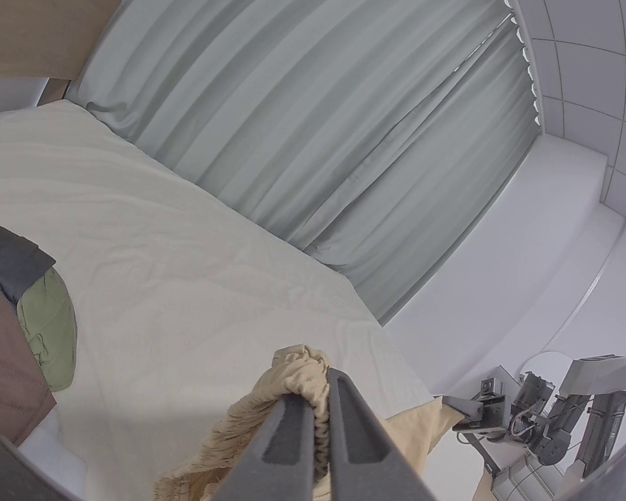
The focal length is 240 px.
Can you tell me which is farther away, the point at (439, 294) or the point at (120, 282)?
the point at (439, 294)
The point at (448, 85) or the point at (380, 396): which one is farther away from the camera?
the point at (448, 85)
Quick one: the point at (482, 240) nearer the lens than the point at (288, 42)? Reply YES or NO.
NO
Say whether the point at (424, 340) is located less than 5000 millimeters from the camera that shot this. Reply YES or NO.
YES
